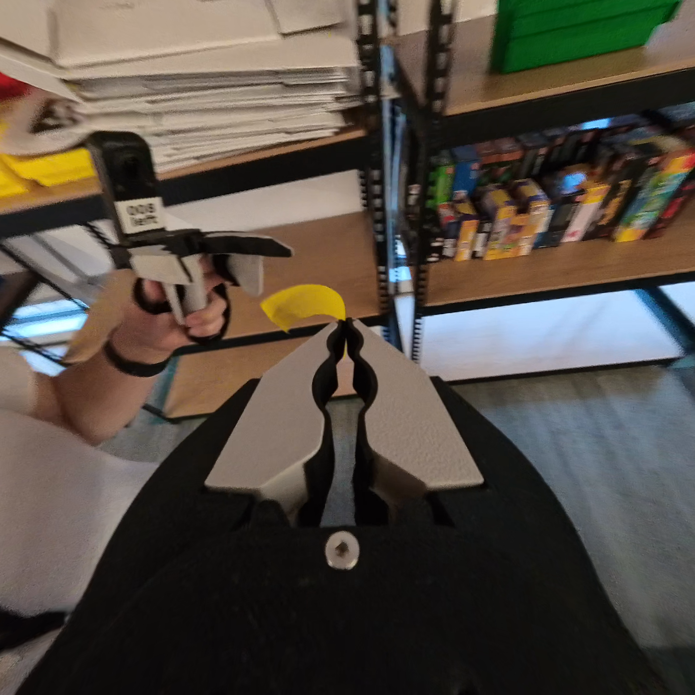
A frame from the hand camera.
Q: Do you think point (685,601) or point (98,193) is closer to the camera?
A: Out of point (685,601) and point (98,193), closest to the camera is point (98,193).
Q: what depth is point (394,402) at
Give it in metres.
A: Looking through the camera, point (394,402) is about 0.086 m away.
Q: If you measured straight from point (347,3) to point (184,29) with a ruler, what would you get in metres?
A: Taking depth into account, point (347,3) and point (184,29) are 0.249 m apart.
Q: I'm wondering how far point (575,451) is from point (394,402). Give it in metres.
A: Straight-line distance, point (394,402) to point (575,451): 1.556 m.
Q: Please give distance of point (98,193) from point (685,601). Give it in metres.
A: The estimated distance from point (685,601) to point (98,193) is 2.001 m.
Q: Which one is farther, camera-wise: point (575,451) or point (290,133)?
A: Of point (575,451) and point (290,133), the one farther from the camera is point (575,451).
Q: Depth to point (184,29), please. Give it in metres.
A: Relative to the camera, point (184,29) sits at a depth of 0.429 m.
Q: Is point (347,3) at less than 1 m from the camera? Write 1 for yes and 0 for no.
A: 1
